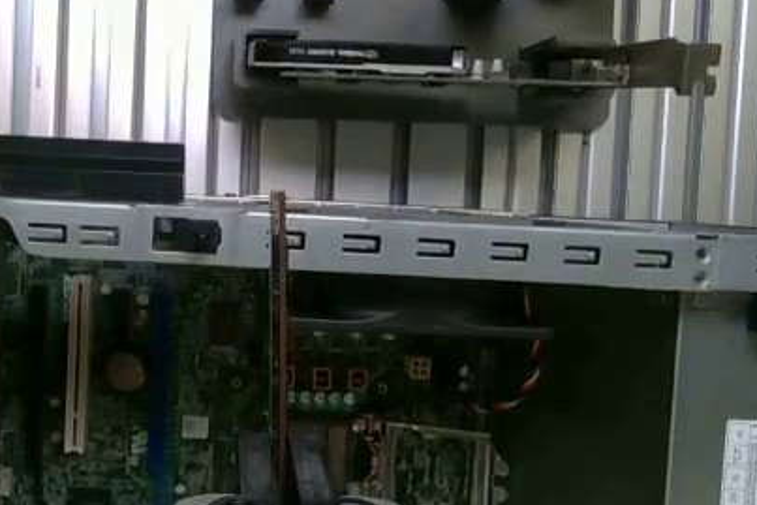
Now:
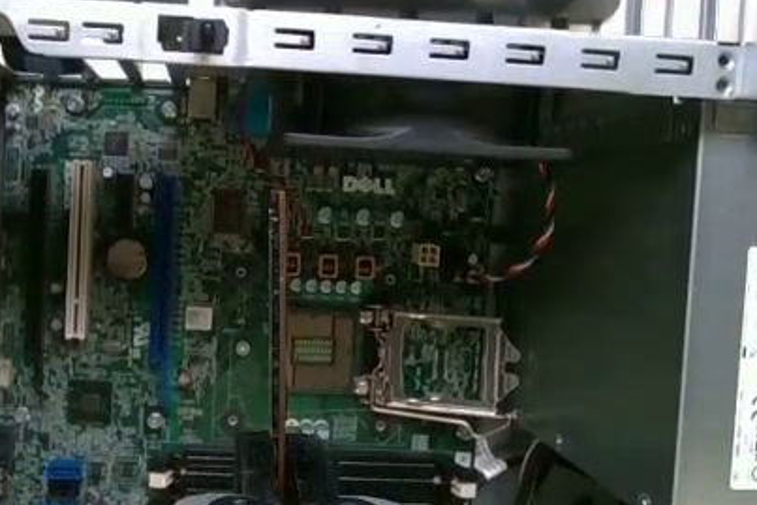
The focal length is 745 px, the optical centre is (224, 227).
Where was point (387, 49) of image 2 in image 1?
[376, 248]
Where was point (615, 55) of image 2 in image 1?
[596, 250]
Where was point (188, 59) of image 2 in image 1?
[183, 258]
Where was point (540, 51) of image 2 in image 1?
[523, 248]
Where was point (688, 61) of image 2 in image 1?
[667, 255]
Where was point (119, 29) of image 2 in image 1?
[115, 231]
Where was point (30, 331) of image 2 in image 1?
[30, 441]
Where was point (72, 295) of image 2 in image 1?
[71, 409]
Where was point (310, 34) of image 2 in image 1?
[301, 235]
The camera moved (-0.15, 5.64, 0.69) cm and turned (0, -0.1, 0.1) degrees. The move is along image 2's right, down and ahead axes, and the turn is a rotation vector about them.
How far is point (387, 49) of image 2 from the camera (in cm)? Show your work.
Same point in image 1: (376, 248)
Lens distortion: small
With the camera's turn undone = (376, 248) rotated by (0, 0.1, -0.1) degrees = (377, 248)
Disparity in y = 248 - 49 = 199 px
Pixels from centre = 248 - 227 = 21 px
Depth = (focal length · move down - pixels from centre · move ahead) / disparity = (745 · 5.64 - 21 · 0.69) / 199 = (4201.8 - 14.49) / 199 = 4187.31 / 199 = 21.0 cm
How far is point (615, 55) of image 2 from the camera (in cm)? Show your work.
Same point in image 1: (596, 250)
Lens distortion: small
With the camera's turn undone = (596, 250) rotated by (0, 0.1, -0.1) degrees = (598, 249)
Disparity in y = 249 - 55 = 194 px
Pixels from centre = 249 - 227 = 22 px
Depth = (focal length · move down - pixels from centre · move ahead) / disparity = (745 · 5.64 - 22 · 0.69) / 194 = (4201.8 - 15.18) / 194 = 4186.62 / 194 = 21.6 cm
